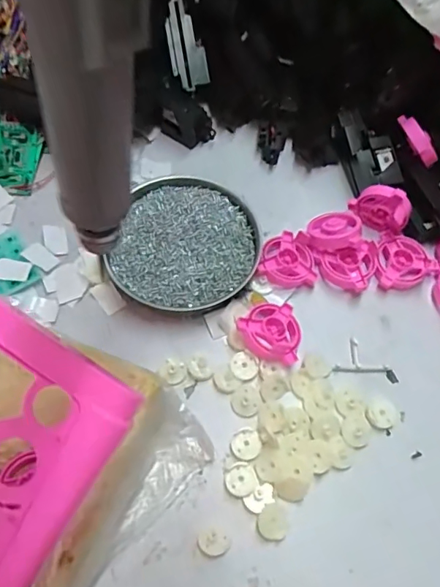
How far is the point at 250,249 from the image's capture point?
1.454ft

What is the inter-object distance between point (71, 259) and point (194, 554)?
0.258 m

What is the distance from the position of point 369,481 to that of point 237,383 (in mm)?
121

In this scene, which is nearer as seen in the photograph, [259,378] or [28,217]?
[259,378]

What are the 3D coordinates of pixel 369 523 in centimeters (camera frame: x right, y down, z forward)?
(10.7, 16.5, 36.0)

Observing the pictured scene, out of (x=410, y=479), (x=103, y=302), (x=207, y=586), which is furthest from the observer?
(x=103, y=302)

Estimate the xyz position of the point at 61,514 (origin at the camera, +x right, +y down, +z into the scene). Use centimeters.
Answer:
(-8.0, 11.2, 25.5)

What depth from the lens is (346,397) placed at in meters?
0.397

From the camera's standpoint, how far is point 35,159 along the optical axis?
1.582 ft

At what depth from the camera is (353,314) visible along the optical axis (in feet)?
1.430

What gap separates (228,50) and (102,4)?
40.8 cm

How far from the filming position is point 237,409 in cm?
39.0

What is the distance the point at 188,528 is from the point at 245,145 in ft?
1.179

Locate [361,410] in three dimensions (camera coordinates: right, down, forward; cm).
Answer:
(11.1, 9.2, 39.3)

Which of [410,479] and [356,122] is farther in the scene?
[356,122]

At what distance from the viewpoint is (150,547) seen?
0.348 meters

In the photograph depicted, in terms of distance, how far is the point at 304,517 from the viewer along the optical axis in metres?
0.358

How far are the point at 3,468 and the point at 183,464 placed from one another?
0.470 ft

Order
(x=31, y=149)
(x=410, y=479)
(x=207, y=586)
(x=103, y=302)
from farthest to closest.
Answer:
(x=31, y=149) > (x=103, y=302) > (x=410, y=479) > (x=207, y=586)

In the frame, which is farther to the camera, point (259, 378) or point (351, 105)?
point (351, 105)

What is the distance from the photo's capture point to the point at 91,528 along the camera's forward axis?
1.036 ft

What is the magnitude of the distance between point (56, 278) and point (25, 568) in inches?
9.44

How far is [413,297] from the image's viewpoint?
44.2cm
